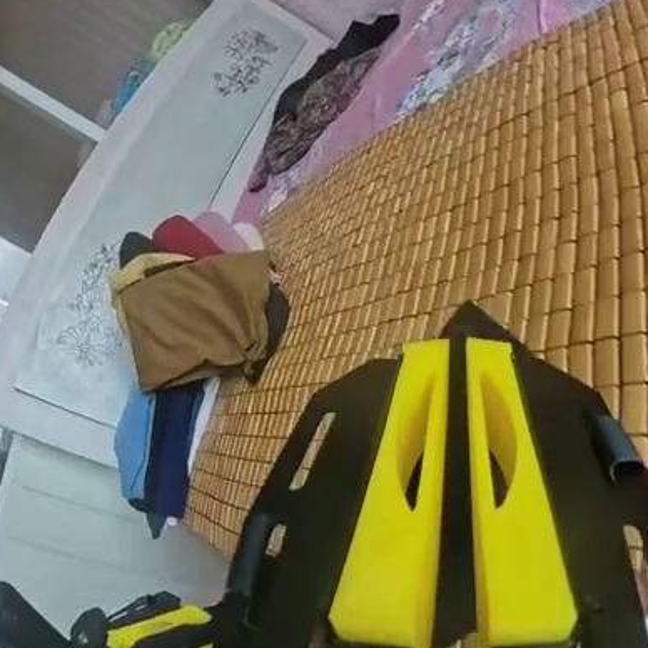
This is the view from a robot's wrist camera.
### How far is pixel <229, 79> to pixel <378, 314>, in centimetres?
147.1 cm.

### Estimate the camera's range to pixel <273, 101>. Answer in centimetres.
172.2 cm.

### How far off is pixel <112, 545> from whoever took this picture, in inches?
51.3 in.

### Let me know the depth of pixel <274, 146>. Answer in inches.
56.4 in.

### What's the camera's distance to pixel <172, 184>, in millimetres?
1499 mm.

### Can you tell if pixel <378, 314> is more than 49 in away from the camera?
No.

